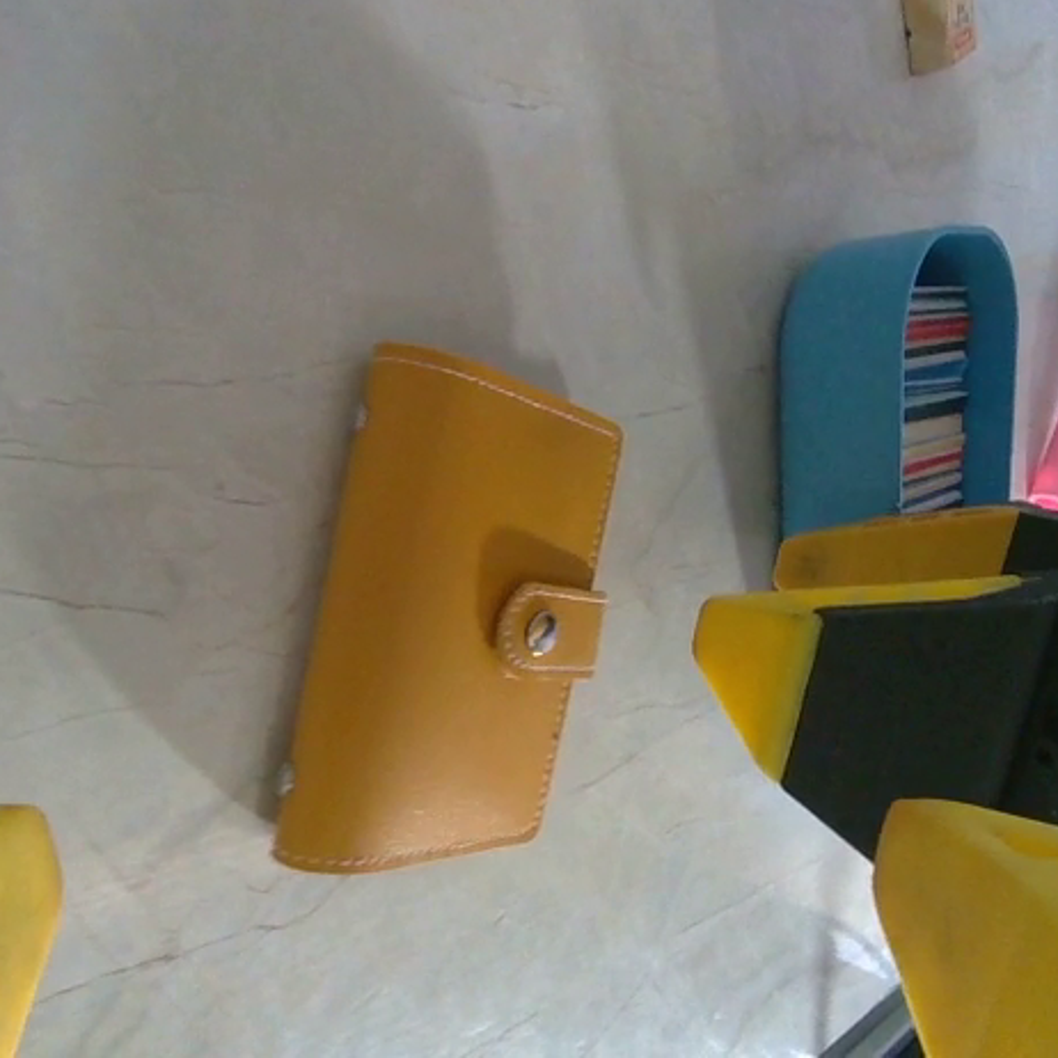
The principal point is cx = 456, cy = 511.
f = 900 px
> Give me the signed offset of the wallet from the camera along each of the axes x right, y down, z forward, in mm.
(0, 26, 186)
